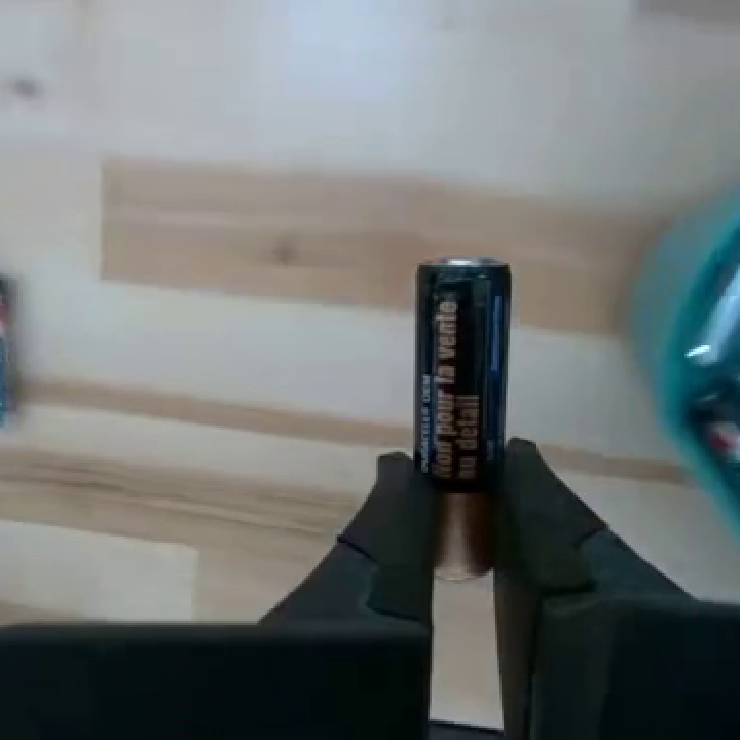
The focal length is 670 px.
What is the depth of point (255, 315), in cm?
21.4
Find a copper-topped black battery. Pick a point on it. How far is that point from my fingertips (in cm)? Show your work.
Where the fingertips would meet: at (428, 487), depth ≈ 10.9 cm
Copper-topped black battery: at (463, 284), depth ≈ 8.8 cm
Ahead = object depth - fingertip depth = 8.8 - 10.9 = -2.1 cm
Right of the fingertips ≈ 0.3 cm
Down from the fingertips ≈ -3.0 cm
Total distance = √(ahead² + right² + down²) = √((-2.1)² + 0.3² + (-3.0)²) = 3.7 cm
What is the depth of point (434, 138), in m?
0.199
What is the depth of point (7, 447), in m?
0.228
